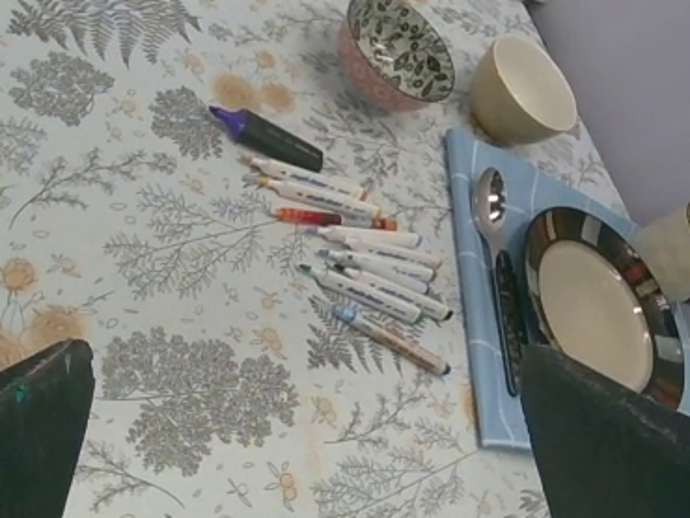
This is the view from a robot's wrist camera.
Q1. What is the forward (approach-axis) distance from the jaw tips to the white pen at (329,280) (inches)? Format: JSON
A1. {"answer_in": 10.1}

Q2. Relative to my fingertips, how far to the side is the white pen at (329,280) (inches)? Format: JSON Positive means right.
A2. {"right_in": 0.5}

